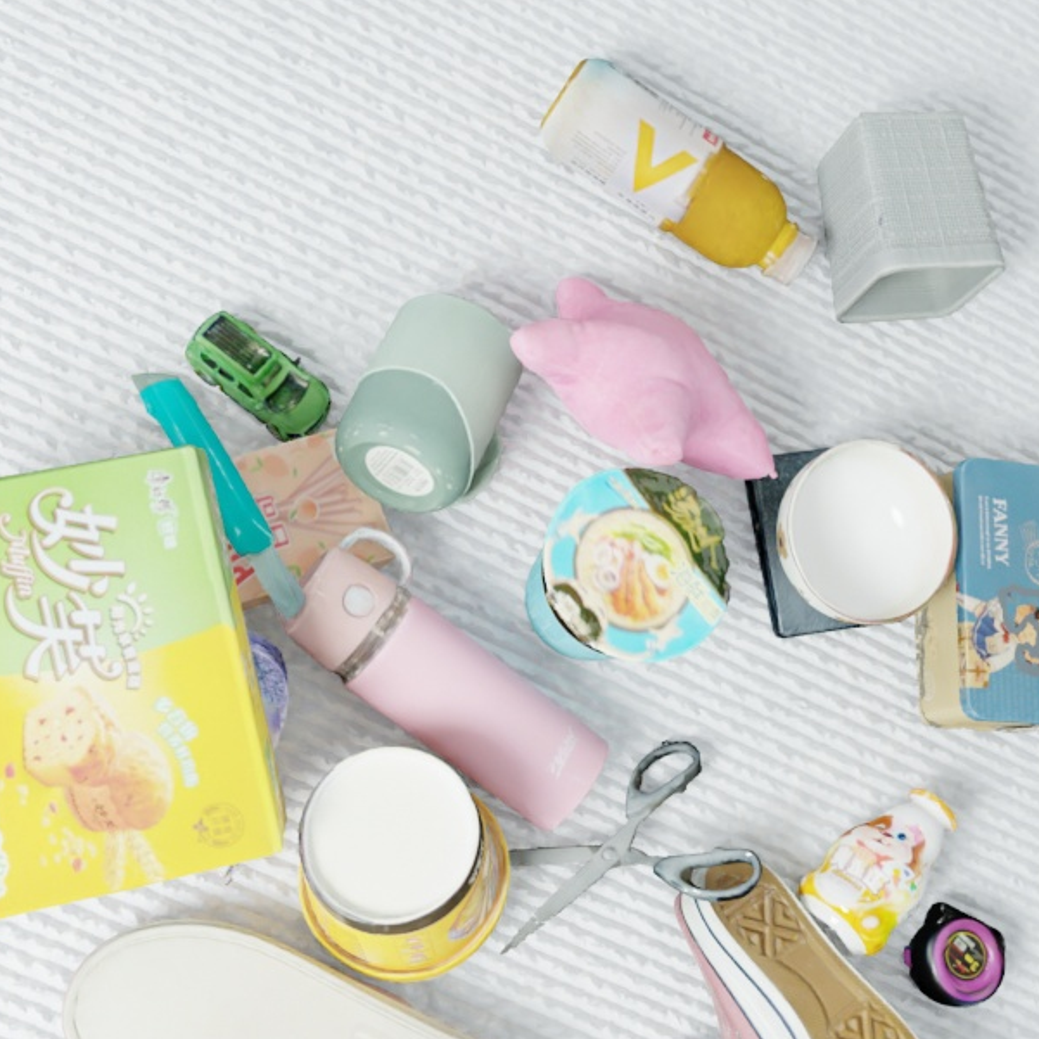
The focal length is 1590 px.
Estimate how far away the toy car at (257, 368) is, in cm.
93.4
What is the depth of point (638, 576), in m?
0.870
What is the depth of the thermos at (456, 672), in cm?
91.0
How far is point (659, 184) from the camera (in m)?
0.976
